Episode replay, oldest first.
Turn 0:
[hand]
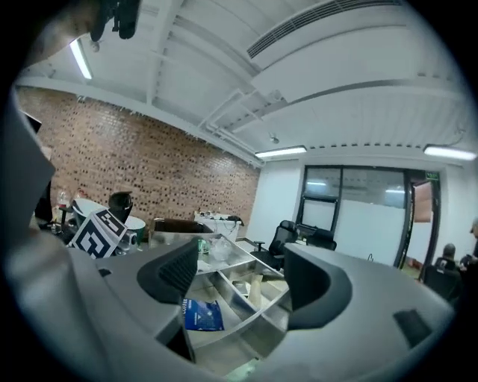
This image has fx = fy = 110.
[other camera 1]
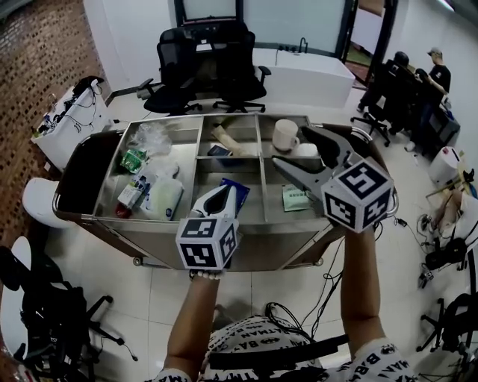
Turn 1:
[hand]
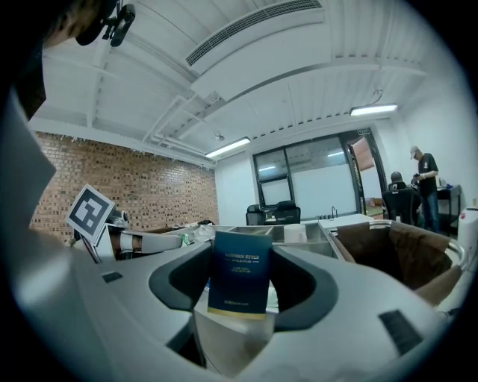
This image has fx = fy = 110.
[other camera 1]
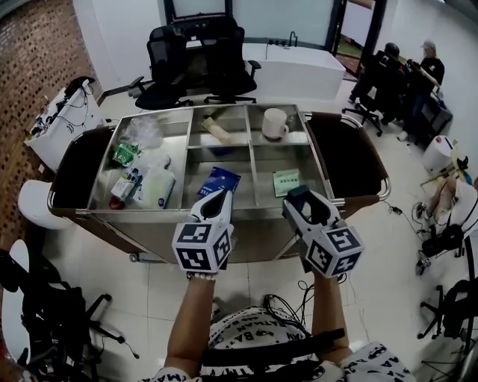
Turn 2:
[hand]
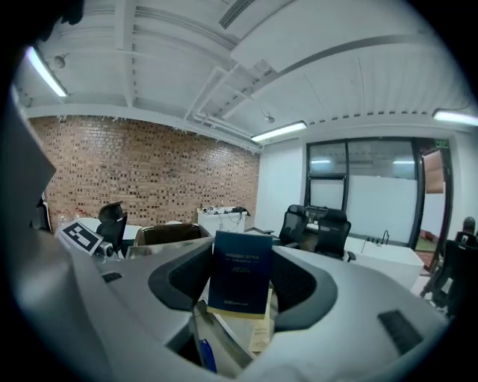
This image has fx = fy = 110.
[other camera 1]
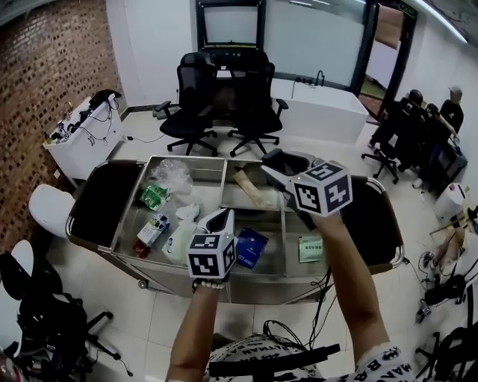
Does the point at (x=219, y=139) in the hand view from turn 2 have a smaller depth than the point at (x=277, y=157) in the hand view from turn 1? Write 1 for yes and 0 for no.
1
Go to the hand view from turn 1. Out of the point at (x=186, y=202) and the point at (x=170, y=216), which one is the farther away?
The point at (x=186, y=202)
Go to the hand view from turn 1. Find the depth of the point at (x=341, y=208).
2.16 meters
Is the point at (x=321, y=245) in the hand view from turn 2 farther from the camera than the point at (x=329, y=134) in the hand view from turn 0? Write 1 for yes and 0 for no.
0
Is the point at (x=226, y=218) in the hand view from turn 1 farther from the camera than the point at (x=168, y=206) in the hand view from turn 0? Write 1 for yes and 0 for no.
1
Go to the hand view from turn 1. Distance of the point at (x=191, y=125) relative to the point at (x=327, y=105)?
2.77 meters
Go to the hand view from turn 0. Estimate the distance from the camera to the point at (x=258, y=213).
3.31 meters
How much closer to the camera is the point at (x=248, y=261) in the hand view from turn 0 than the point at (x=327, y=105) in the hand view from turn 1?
1.17 meters
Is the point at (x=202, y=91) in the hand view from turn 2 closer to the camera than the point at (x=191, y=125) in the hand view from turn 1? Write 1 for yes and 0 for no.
1
